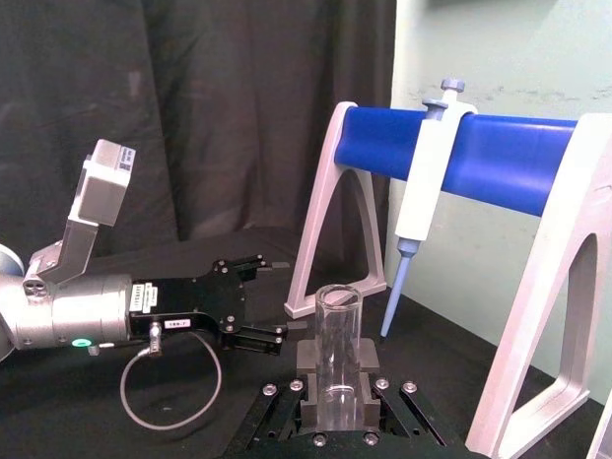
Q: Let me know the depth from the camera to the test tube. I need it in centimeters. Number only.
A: 11.8
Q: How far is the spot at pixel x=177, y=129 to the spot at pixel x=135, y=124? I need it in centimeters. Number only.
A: 7.3
